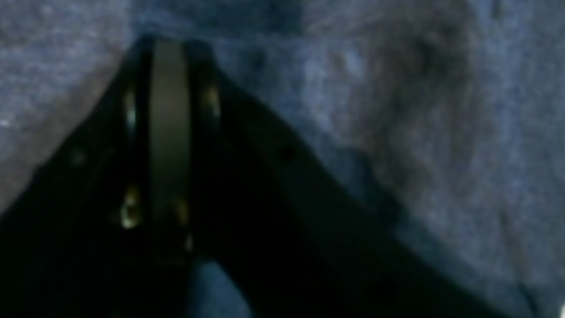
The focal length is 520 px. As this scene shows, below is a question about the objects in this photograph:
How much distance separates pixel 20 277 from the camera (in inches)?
2.24

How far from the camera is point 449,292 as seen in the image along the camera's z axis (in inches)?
2.53

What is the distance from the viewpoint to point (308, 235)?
0.068 m

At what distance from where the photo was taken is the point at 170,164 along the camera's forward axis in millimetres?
90

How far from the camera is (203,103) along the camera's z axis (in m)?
0.090
